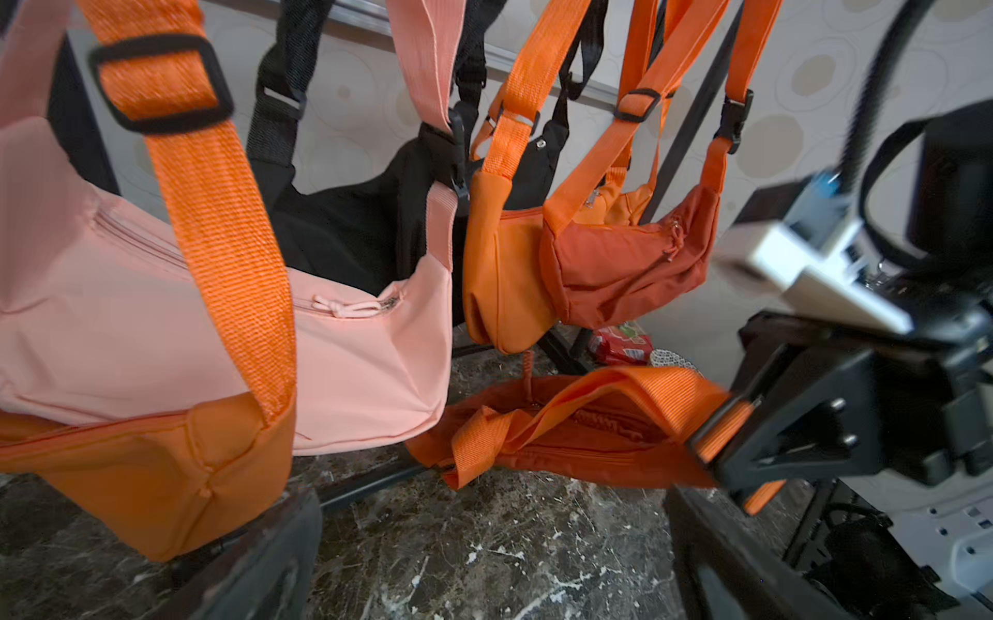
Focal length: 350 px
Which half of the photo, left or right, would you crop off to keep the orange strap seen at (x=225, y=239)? Right.
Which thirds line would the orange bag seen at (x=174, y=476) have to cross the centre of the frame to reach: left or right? Right.
